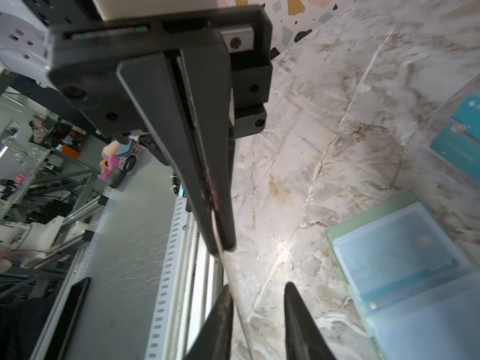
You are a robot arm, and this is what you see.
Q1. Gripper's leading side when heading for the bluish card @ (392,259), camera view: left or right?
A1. Right

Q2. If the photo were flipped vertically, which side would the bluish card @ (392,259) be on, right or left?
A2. Right

